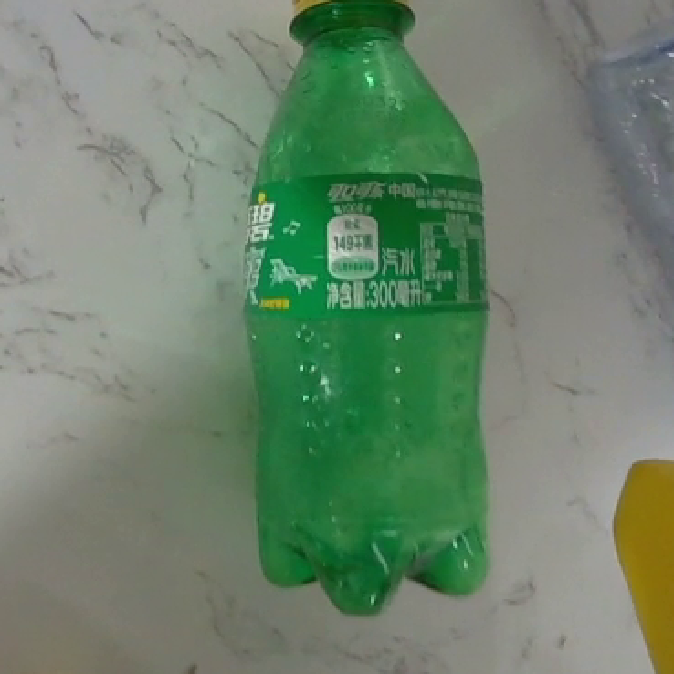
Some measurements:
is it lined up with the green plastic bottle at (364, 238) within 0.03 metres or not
Yes

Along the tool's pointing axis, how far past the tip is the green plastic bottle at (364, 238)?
The green plastic bottle at (364, 238): 0.070 metres.

